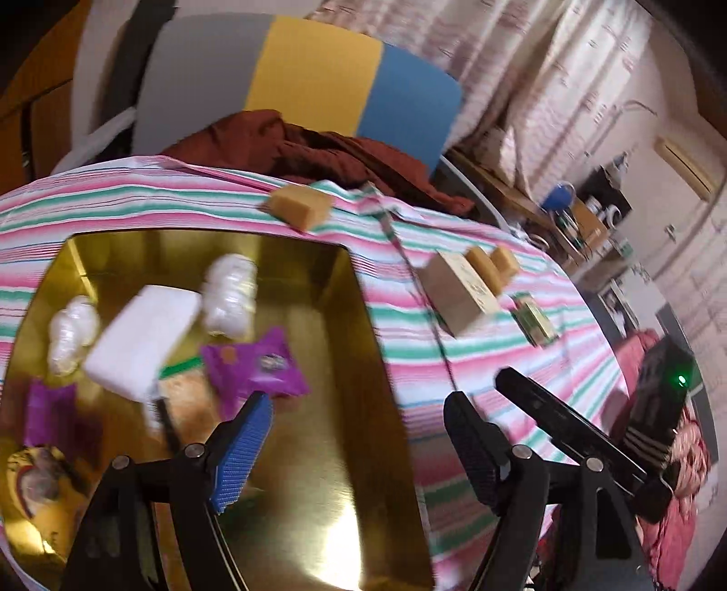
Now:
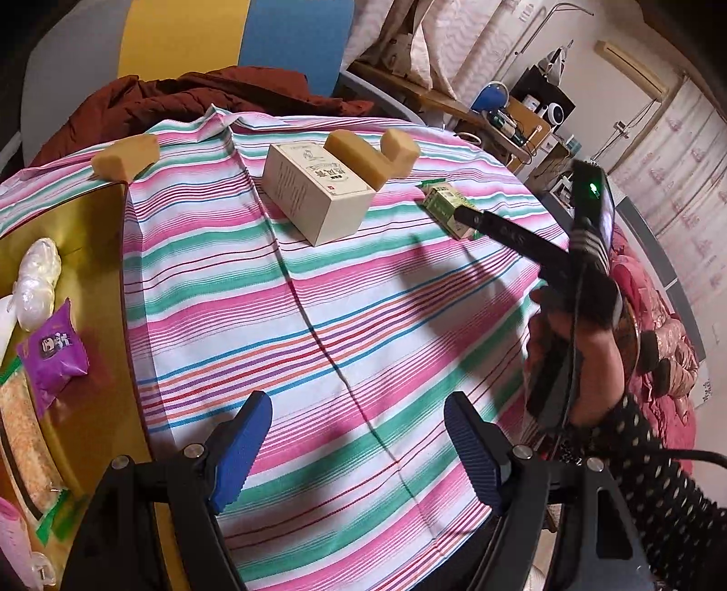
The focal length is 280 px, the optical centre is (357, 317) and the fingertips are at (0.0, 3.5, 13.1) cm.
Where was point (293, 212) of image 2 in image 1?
[444, 308]
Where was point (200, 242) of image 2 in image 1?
[387, 315]
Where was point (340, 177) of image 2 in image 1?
[483, 293]
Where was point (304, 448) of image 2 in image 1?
[451, 472]
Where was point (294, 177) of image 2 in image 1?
[454, 286]
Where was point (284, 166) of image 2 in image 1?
[447, 274]
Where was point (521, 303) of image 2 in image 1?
[571, 400]
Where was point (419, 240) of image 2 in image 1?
[513, 344]
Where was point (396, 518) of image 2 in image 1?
[483, 534]
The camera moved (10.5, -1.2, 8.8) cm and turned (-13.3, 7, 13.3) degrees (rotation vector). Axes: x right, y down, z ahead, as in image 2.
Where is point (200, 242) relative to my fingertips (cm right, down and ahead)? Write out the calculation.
Same point in image 1: (387, 315)
Lens distortion: too large to triangulate
Estimated depth ≈ 18.3 cm
Right of the camera ≈ -11.9 cm
Down from the camera ≈ -5.7 cm
Offset = (right, down, depth) − fingertips = (-11.9, -5.7, 18.3) − (0.0, 3.5, 13.1) = (-11.9, -9.2, 5.2) cm
Between the fingers? no
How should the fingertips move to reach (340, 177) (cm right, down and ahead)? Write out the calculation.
Same point in image 1: (483, 293)
Lens distortion: too large to triangulate
Estimated depth ≈ 20.7 cm
Right of the camera ≈ -1.4 cm
Down from the camera ≈ -11.4 cm
Offset = (right, down, depth) − fingertips = (-1.4, -11.4, 20.7) − (0.0, 3.5, 13.1) = (-1.4, -14.9, 7.6) cm
Between the fingers? no
